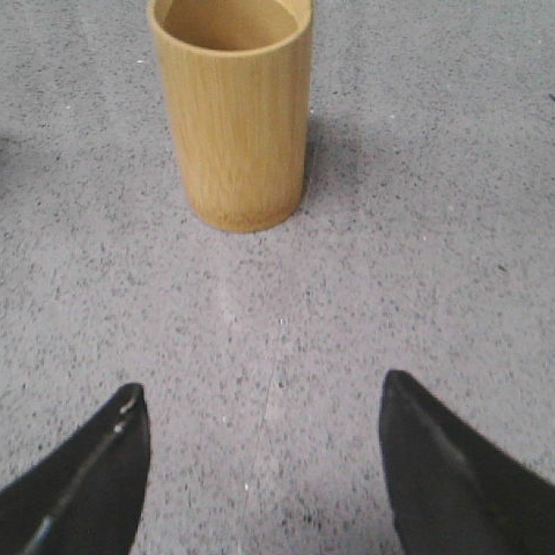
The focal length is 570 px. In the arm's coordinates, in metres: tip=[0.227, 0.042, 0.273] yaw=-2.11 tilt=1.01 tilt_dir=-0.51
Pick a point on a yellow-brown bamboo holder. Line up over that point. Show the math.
Yellow-brown bamboo holder: at (234, 57)
Spot straight below the gripper: below the image
Error right in the image ≈ -0.016 m
Error up in the image ≈ 0.182 m
Image right, in the arm's axes = (cos(yaw), sin(yaw)) = (cos(-2.11), sin(-2.11)) = (-0.513, -0.858)
Image up, in the arm's axes = (-sin(yaw), cos(yaw)) = (0.858, -0.513)
Move = error right * image right + error up * image up = -0.016 * (-0.513, -0.858) + 0.182 * (0.858, -0.513) = (0.164, -0.080) m
Goal = tip + move = (0.227, 0.042) + (0.164, -0.080) = (0.391, -0.038) m
Distance to move = sqrt(0.164^2 + (-0.080)^2) = 0.182 m
Already lined up (within 0.02 m)? 0.182 >= 0.02, so no
